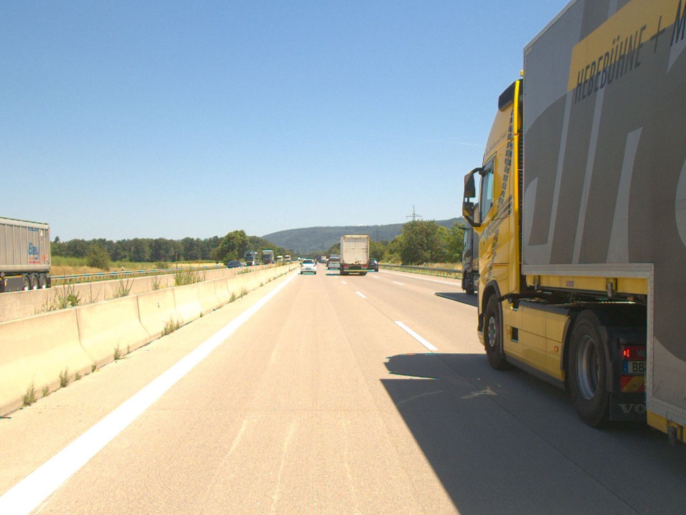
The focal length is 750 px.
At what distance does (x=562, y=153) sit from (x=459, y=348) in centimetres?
583

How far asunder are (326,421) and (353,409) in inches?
26.9

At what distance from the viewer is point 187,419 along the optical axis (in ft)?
23.4

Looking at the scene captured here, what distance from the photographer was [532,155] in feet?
29.7

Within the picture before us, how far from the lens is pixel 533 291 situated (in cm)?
898

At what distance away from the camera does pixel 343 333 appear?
15549 millimetres

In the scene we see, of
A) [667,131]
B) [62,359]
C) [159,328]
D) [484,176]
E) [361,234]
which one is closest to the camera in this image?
[667,131]

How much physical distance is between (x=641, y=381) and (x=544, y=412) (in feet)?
4.84

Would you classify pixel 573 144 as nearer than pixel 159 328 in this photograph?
Yes

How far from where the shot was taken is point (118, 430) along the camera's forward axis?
21.8 feet

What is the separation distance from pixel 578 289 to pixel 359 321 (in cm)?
1115

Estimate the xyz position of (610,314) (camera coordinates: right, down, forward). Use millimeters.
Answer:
(2734, 551, 7637)

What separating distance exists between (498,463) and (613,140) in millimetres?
2882

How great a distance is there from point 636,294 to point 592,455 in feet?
4.40

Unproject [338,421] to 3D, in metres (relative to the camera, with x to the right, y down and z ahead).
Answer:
(-0.04, 1.48, 7.08)

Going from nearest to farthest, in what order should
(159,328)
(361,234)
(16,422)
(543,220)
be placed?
(16,422) < (543,220) < (159,328) < (361,234)

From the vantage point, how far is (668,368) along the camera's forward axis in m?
5.62

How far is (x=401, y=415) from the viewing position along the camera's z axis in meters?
7.40

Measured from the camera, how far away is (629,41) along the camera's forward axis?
631cm

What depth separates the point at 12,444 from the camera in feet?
20.2

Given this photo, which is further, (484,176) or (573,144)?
(484,176)

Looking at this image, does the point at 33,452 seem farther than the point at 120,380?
No

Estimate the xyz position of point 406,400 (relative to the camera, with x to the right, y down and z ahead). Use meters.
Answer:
(0.70, 1.51, 8.32)
